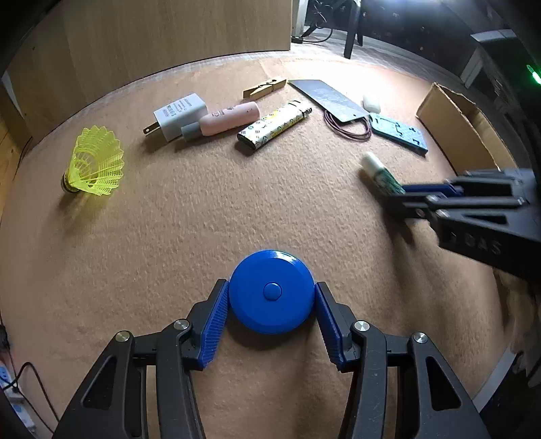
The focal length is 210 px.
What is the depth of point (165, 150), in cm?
16.2
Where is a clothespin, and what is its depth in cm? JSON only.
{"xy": [256, 92], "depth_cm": 18.4}
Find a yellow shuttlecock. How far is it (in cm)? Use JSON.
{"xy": [104, 176], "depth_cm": 14.8}
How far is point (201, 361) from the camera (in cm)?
6.3
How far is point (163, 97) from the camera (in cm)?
19.7
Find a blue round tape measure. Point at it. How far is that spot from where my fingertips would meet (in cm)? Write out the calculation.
Where the fingertips would meet: pixel (271, 283), depth ≈ 13.1 cm
Blue round tape measure: pixel (271, 287), depth ≈ 11.1 cm
Forward = object depth − fingertip depth = 11.1 − 13.1 = -2.0 cm
Right of the fingertips ≈ 0.0 cm
Down from the fingertips ≈ -0.3 cm
Total distance = √(forward² + right² + down²) = √((-2.0)² + 0.0² + (-0.3)²) = 2.0 cm
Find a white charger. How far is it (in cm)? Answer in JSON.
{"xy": [186, 110], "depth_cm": 15.3}
